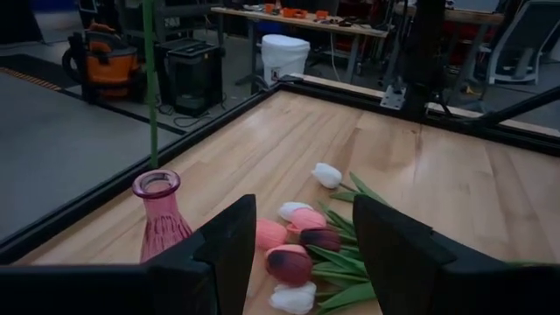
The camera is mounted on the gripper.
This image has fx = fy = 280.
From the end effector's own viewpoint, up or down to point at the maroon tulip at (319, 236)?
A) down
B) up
A
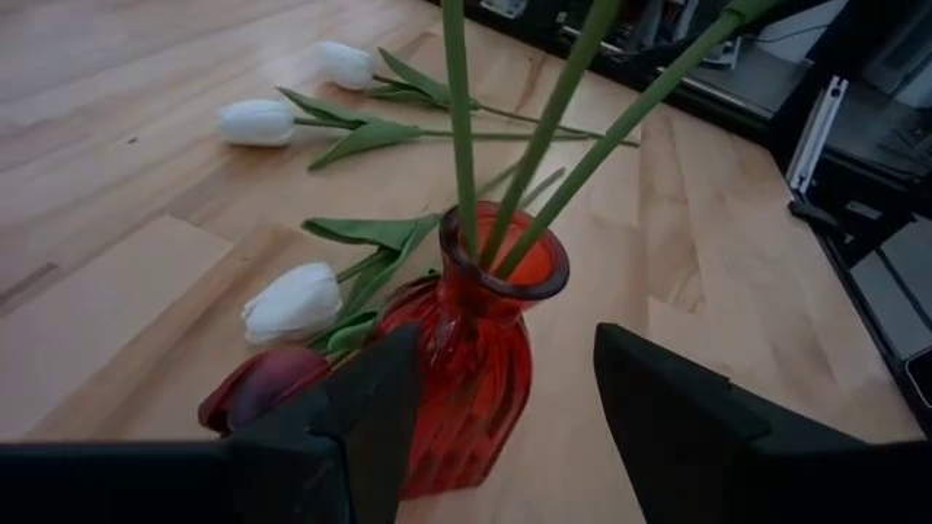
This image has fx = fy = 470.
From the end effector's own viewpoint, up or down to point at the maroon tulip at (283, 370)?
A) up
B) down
B
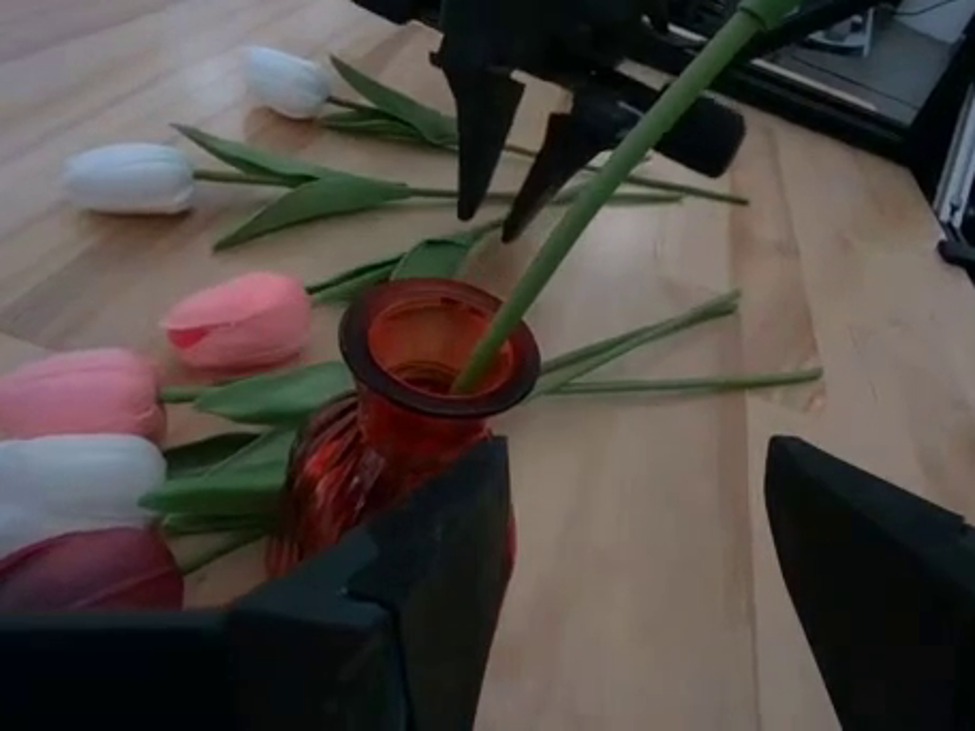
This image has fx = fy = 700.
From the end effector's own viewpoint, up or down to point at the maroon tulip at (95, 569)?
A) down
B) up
A
